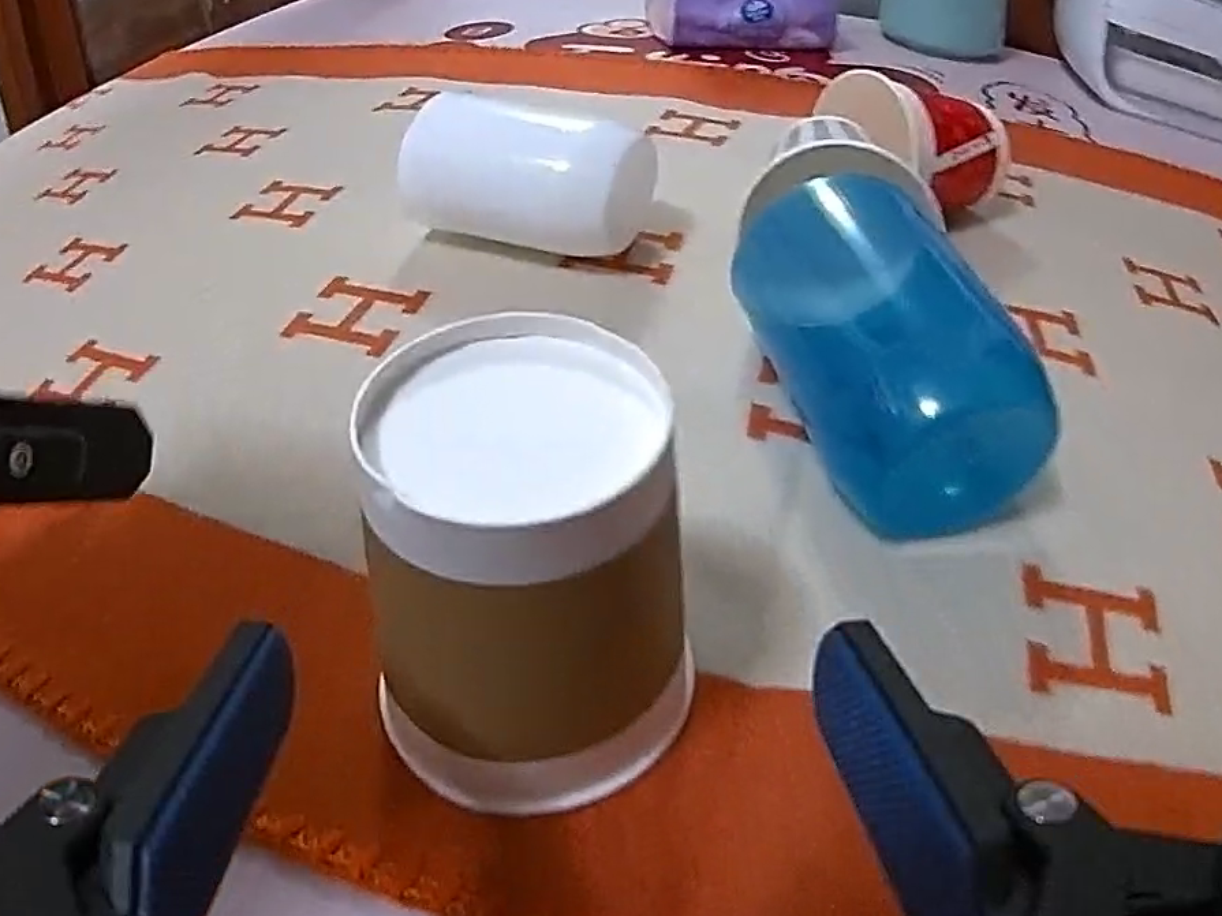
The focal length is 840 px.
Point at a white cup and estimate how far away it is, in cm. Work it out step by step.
Position in the image: (516, 172)
Endpoints: (400, 150), (652, 201)
Size in the image = sqrt((652 - 400)^2 + (201 - 150)^2) = 257 px
Real size ≈ 10.4 cm
Depth = focal length * real size / size in the image = 840 * 10.4 / 257 = 34.0 cm
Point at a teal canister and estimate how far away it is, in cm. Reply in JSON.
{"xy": [941, 0], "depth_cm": 57.4}
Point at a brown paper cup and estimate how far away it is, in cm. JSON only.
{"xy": [516, 437], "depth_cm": 13.4}
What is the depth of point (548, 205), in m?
0.311
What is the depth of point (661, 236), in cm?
35.0
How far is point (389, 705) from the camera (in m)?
0.170
